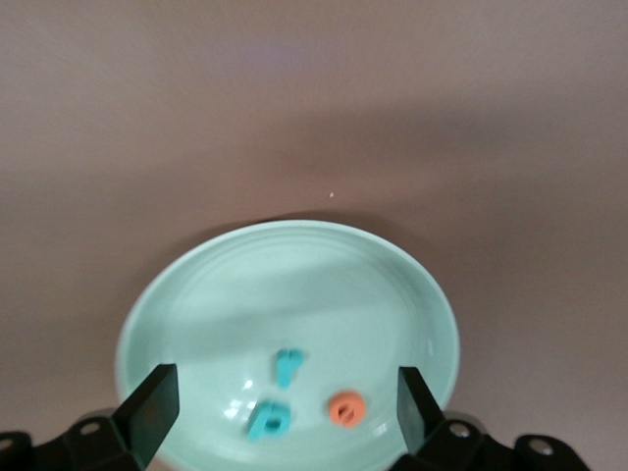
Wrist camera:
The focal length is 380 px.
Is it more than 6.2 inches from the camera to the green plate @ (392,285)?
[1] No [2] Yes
[2] Yes
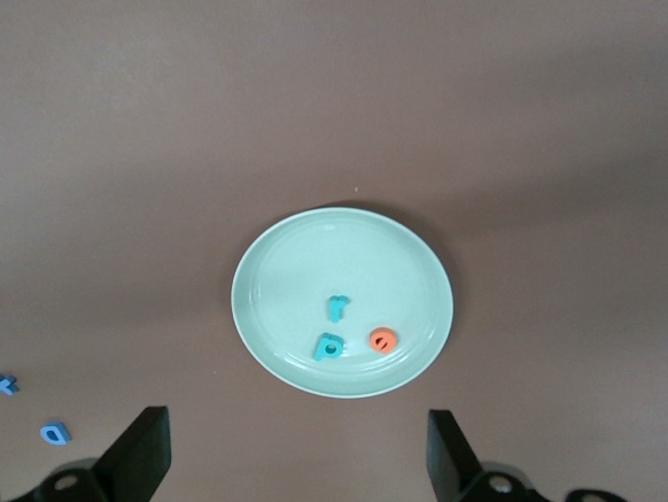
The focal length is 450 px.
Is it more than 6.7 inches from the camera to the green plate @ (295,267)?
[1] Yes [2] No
[1] Yes
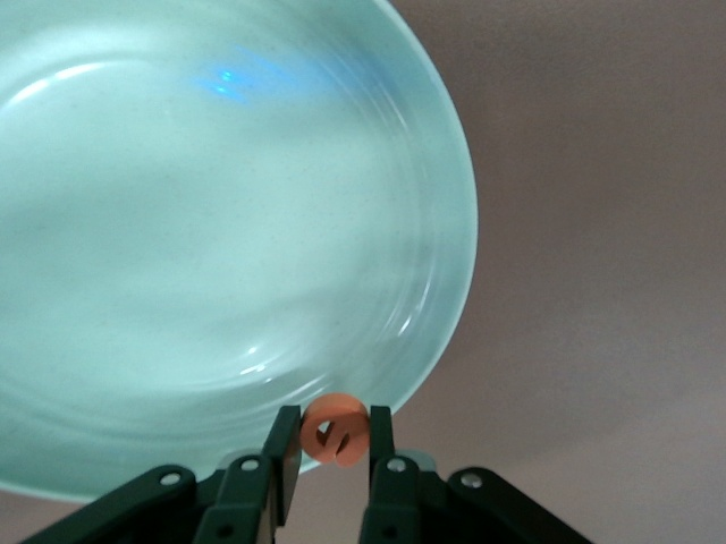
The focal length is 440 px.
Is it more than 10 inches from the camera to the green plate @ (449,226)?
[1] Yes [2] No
[2] No
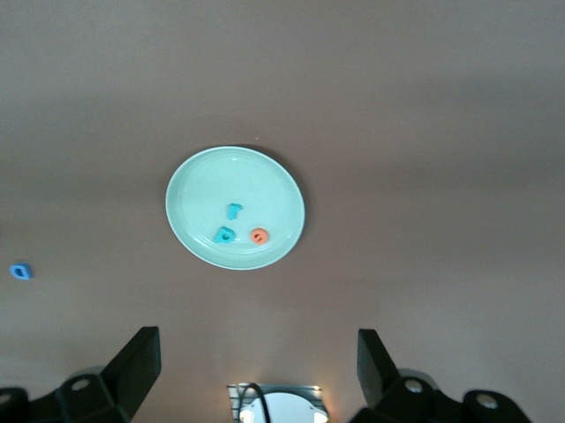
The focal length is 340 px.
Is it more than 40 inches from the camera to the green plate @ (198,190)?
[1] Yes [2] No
[2] No
